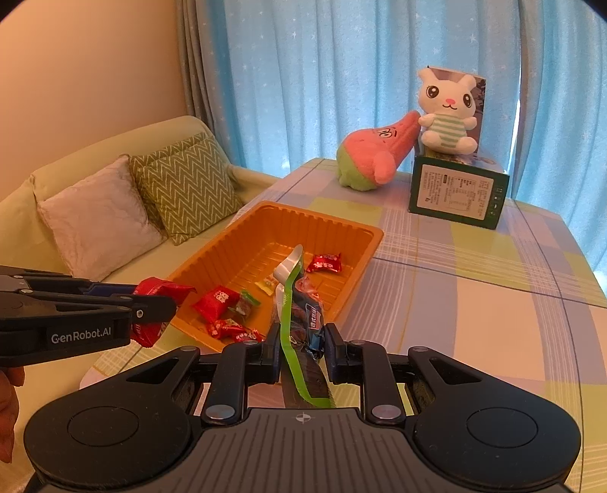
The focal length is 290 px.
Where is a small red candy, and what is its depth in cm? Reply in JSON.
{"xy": [216, 302], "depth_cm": 35.1}
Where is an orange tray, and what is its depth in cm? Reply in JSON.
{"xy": [247, 250], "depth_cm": 44.8}
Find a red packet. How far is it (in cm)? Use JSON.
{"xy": [146, 334], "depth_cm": 16.5}
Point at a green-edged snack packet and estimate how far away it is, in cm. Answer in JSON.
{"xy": [300, 307], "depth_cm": 13.6}
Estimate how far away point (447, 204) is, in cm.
52.2
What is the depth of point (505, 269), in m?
0.41
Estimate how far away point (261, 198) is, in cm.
62.6
